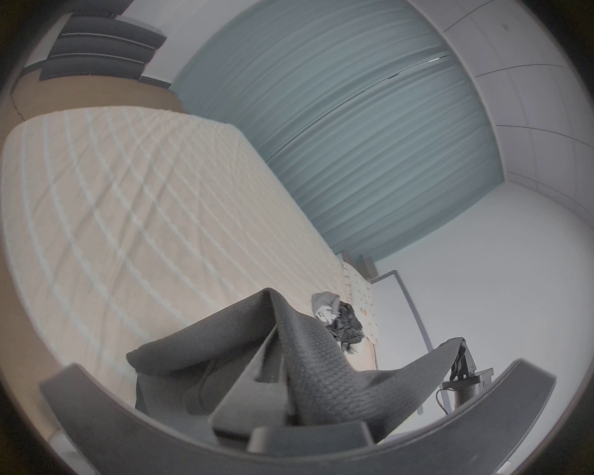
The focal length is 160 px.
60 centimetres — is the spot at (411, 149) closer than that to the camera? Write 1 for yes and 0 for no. 0
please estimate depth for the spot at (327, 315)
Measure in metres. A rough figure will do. Around 0.68 metres
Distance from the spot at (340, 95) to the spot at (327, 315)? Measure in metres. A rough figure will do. Around 1.74 metres
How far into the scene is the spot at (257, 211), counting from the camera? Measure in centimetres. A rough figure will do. Around 75 centimetres
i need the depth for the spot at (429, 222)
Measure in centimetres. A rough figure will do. Around 155 centimetres
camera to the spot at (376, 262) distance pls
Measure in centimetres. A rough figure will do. Around 188 centimetres
